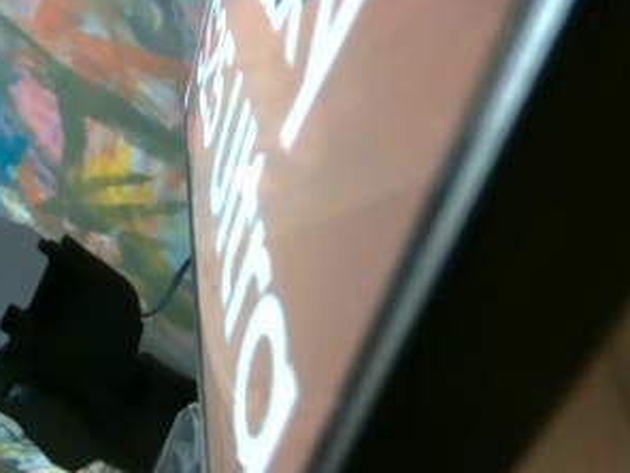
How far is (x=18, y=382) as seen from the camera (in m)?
0.304

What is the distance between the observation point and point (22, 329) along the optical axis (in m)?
0.300

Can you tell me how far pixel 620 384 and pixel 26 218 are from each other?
4.327 feet

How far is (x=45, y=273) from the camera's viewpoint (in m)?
0.314

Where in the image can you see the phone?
[399,145]

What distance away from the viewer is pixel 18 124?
3.749 ft

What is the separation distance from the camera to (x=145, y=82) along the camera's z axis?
3.264 ft

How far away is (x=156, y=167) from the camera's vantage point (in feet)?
3.764

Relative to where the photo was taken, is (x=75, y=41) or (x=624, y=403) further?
(x=75, y=41)

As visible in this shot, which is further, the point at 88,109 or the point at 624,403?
the point at 88,109

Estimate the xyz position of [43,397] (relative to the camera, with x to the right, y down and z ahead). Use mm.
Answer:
(-126, 75, 311)

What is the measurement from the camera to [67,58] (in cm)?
99.0

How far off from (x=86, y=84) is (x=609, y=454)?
0.950 m

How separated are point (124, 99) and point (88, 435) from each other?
0.793m

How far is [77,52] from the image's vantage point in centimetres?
97.8

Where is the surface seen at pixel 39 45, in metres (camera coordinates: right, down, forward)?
(-0.414, -0.287, 0.981)

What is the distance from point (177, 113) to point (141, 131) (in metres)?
0.089

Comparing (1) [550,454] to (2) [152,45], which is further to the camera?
(2) [152,45]
